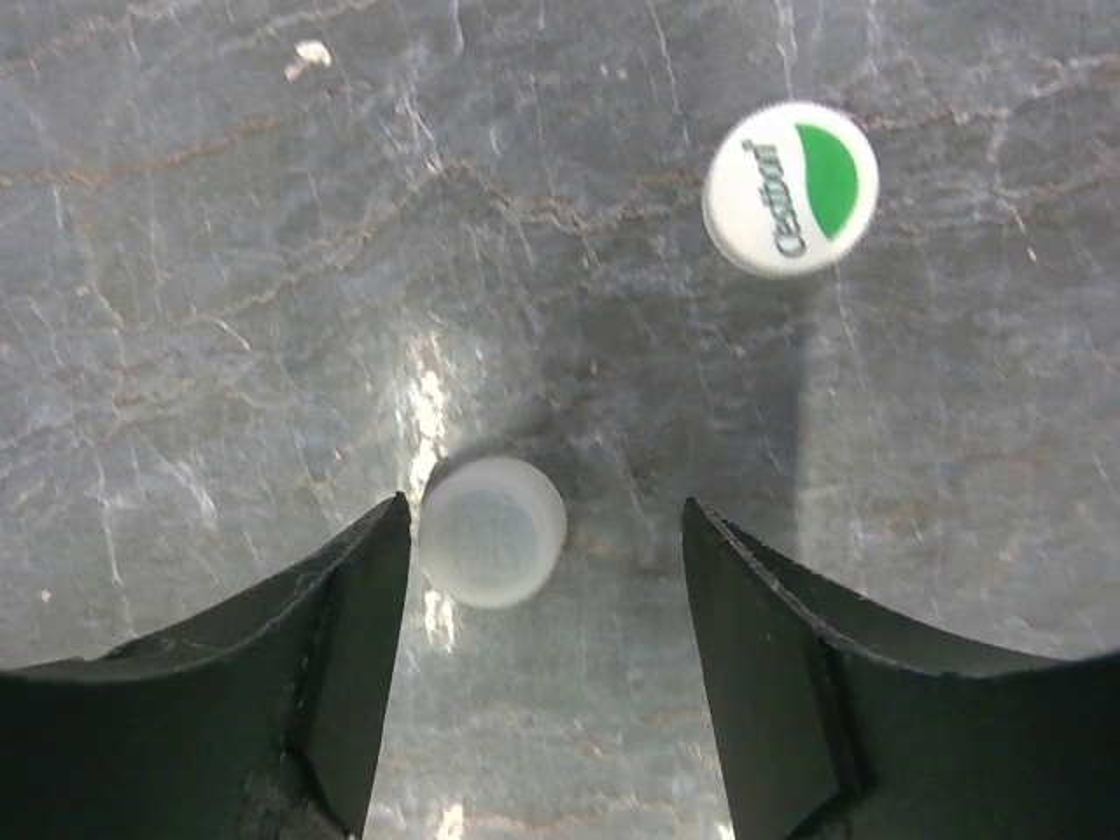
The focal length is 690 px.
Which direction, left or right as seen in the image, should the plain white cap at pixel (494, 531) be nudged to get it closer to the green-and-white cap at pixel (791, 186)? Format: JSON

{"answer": "right"}

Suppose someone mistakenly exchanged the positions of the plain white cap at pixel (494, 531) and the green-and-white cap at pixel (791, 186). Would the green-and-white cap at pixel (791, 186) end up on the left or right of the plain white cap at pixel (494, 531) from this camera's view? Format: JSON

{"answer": "left"}

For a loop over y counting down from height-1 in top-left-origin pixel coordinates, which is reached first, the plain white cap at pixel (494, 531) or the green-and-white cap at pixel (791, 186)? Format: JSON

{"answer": "the plain white cap"}

